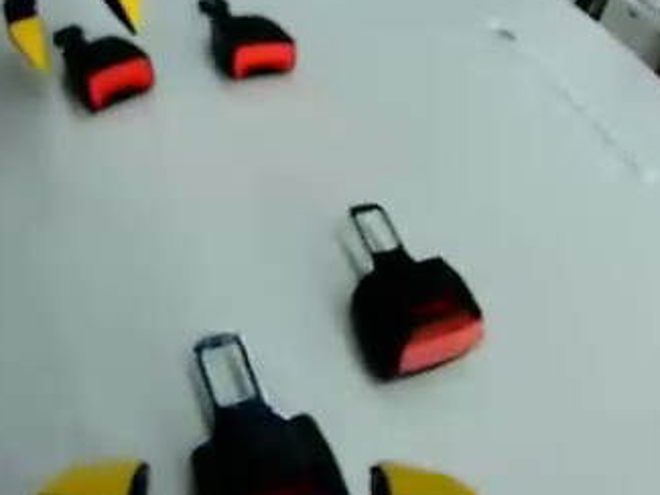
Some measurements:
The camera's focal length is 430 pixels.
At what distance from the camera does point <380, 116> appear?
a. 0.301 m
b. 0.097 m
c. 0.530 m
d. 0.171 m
a. 0.301 m
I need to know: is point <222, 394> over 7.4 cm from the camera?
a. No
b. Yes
b. Yes
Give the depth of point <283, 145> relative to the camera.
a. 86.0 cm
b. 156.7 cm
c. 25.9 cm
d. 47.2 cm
c. 25.9 cm
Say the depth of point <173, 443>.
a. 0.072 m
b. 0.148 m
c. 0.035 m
b. 0.148 m
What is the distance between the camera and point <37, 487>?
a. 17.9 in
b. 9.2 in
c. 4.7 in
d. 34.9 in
c. 4.7 in
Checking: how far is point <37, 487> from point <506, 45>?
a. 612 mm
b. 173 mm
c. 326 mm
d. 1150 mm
a. 612 mm
